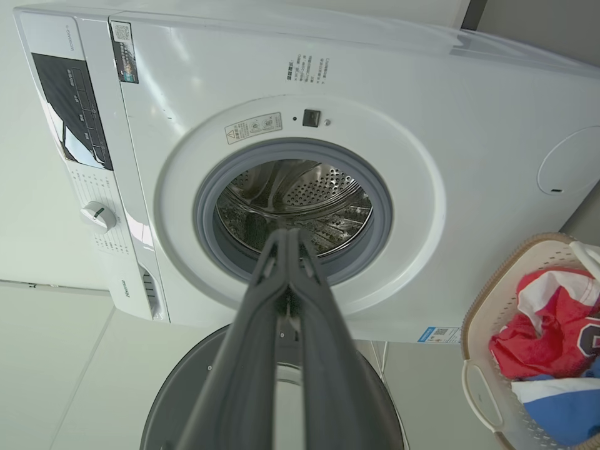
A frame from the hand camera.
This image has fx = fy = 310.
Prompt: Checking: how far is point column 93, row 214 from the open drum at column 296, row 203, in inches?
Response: About 21.7 inches.

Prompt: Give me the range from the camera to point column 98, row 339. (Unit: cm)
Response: About 129.9 centimetres.

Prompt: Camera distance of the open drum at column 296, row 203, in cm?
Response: About 92.7 centimetres.

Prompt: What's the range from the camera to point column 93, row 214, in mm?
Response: About 489 millimetres.

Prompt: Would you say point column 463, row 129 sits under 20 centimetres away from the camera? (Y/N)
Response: N.

